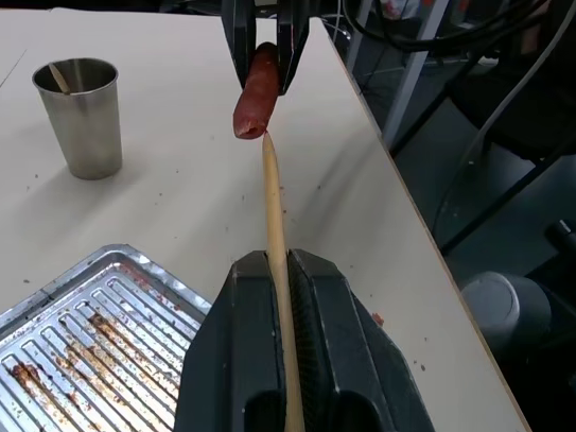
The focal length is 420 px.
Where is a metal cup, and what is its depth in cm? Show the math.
Position in the image: (84, 116)
Edge pixels: (68, 59), (114, 172)
Size in the image = √((114 - 68)² + (172 - 59)²) = 122 px
Actual size ≈ 9.7 cm
Distance = focal length · actual size / size in the image = 420 · 9.7 / 122 = 33.4 cm
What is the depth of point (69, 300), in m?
0.26
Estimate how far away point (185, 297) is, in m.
0.27
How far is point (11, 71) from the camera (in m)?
0.50
